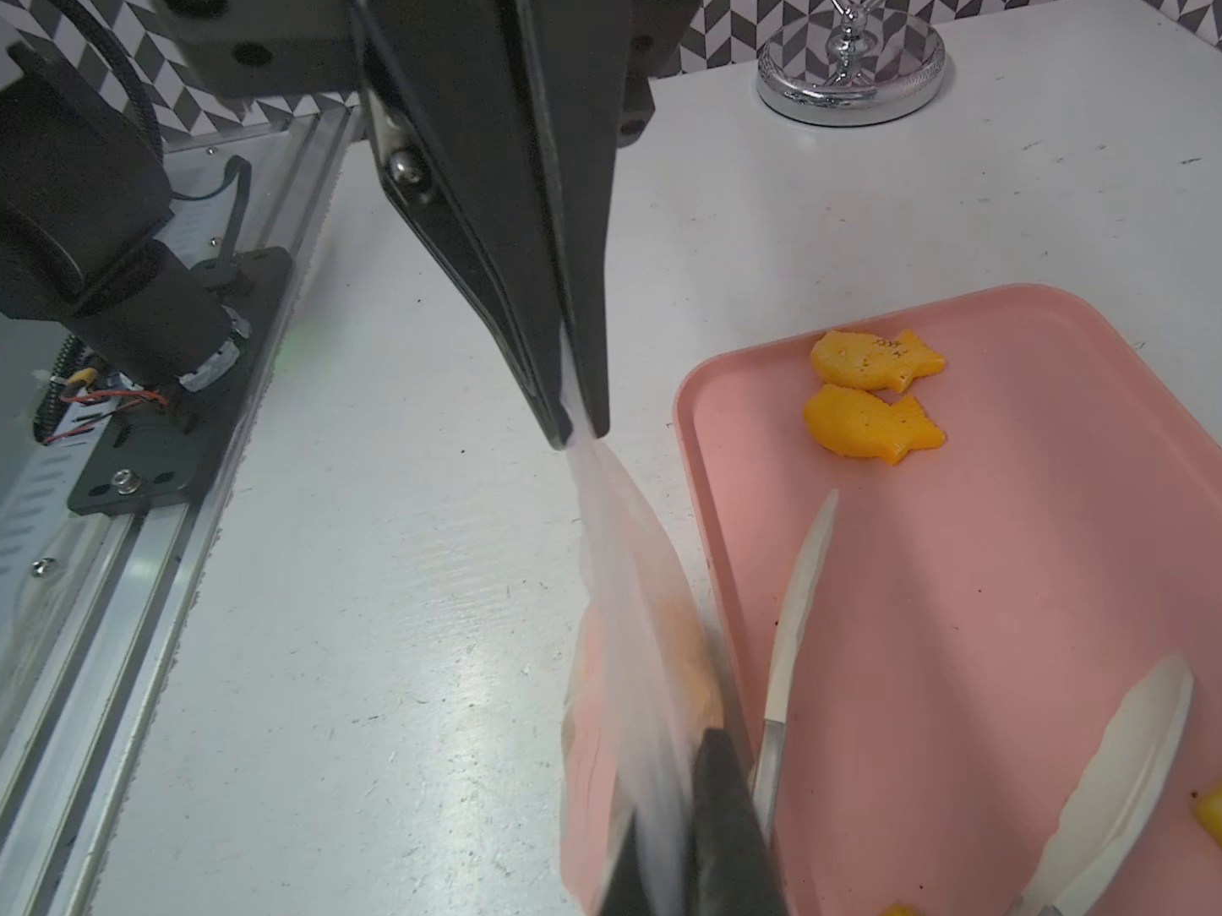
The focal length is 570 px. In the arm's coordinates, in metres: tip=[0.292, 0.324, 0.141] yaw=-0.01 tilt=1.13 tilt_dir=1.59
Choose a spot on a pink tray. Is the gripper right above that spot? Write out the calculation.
Pink tray: pixel (1063, 547)
Spot straight below the gripper: (682, 847)
Gap right in the image ≈ 0.163 m
Gap up in the image ≈ 0.099 m
Image right, in the arm's axes = (cos(yaw), sin(yaw)) = (cos(-0.01), sin(-0.01)) = (1.000, -0.010)
Image up, in the arm's axes = (-sin(yaw), cos(yaw)) = (0.010, 1.000)
Move = gap right * image right + gap up * image up = 0.163 * (1.000, -0.010) + 0.099 * (0.010, 1.000) = (0.164, 0.097) m
Goal = tip + move = (0.292, 0.324) + (0.164, 0.097) = (0.456, 0.421) m
Length of the move = sqrt(0.164^2 + 0.097^2) = 0.191 m
Lined up (within 0.02 m)? 0.191 >= 0.02, so no
